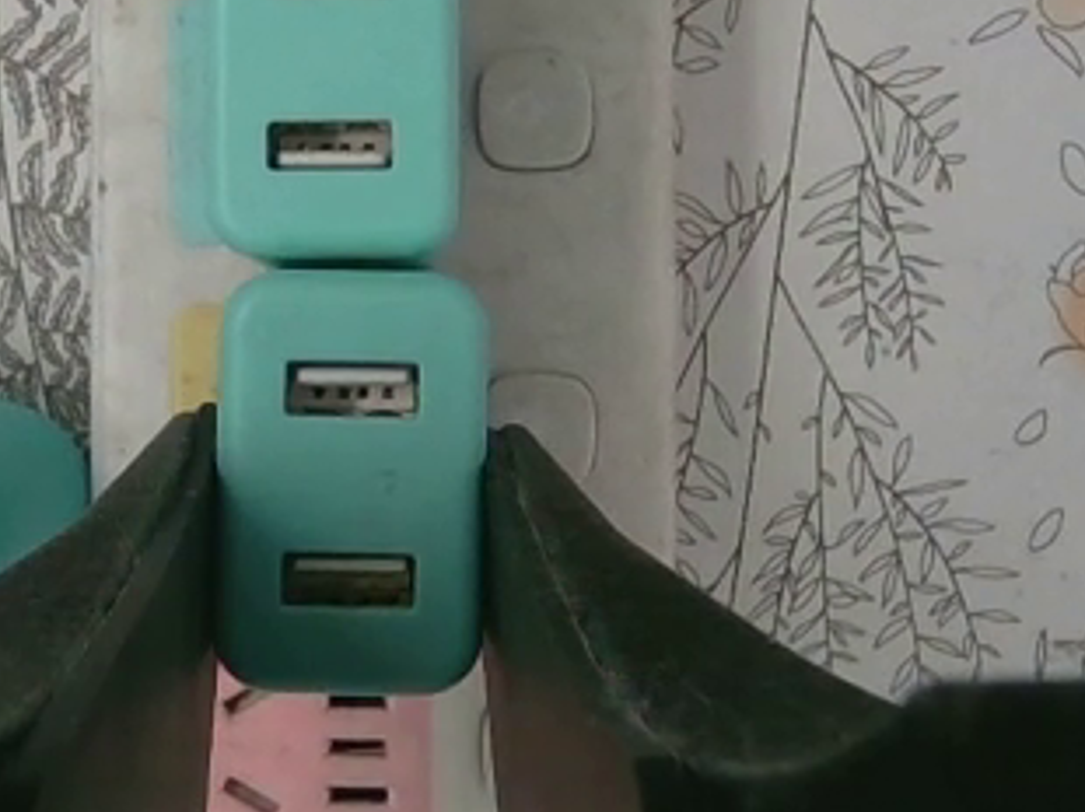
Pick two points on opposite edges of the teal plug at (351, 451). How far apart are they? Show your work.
Actual size ≈ 4.0 cm
Edges: (351, 271), (351, 691)
Apparent size = 691 − 271 = 420 px
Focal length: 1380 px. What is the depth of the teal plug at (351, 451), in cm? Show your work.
Distance from the camera = focal length × actual size / apparent size = 1380 × 4.0 / 420 = 13.1 cm
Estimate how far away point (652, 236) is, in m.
0.18
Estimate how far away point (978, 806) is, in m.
0.03
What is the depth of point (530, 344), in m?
0.18
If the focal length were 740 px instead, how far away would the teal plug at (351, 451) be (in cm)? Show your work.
Distance from the camera = focal length × actual size / apparent size = 740 × 4.0 / 420 = 7.0 cm
